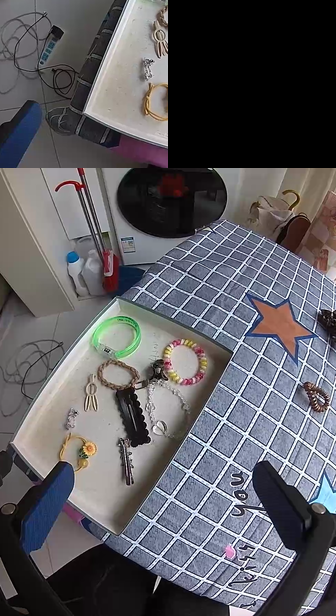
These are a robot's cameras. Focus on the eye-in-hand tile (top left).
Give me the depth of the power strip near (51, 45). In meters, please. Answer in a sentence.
Along the camera's viewing axis, the power strip near (51, 45) is 0.920 m out.
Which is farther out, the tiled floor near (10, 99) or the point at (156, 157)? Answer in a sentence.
From the camera's viewpoint, the farther of the tiled floor near (10, 99) and the point at (156, 157) is the tiled floor near (10, 99).
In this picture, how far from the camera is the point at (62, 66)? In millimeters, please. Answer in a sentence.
The point at (62, 66) appears at a camera distance of 911 mm.
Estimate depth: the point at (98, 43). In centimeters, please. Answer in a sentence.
The point at (98, 43) appears at a camera distance of 29.1 cm.
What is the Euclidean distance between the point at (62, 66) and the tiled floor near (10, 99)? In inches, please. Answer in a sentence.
The actual distance between the point at (62, 66) and the tiled floor near (10, 99) is close to 13.7 in.
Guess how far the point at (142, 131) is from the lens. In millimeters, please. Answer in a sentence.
Relative to the camera, the point at (142, 131) sits at a depth of 257 mm.
